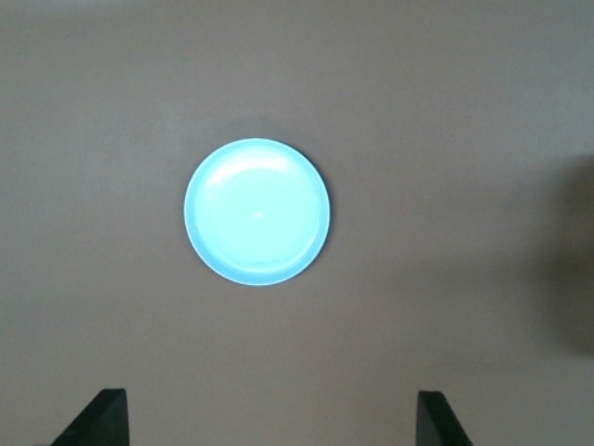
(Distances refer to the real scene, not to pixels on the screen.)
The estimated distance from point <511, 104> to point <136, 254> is 20.3 inches.
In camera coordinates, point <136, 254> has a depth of 26.0 inches.
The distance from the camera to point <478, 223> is 24.0 inches.
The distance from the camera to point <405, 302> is 24.8 inches.
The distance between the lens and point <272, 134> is 24.7 inches.
